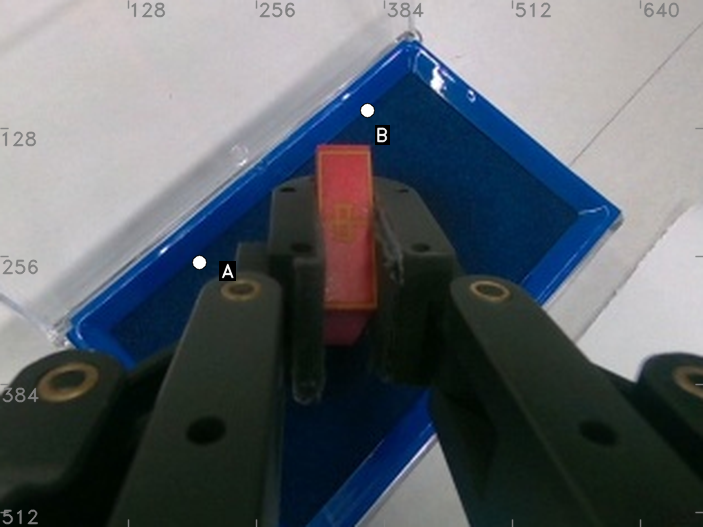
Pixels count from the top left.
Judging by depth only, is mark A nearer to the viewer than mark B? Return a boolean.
True

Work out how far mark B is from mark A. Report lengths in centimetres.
6.7 centimeters

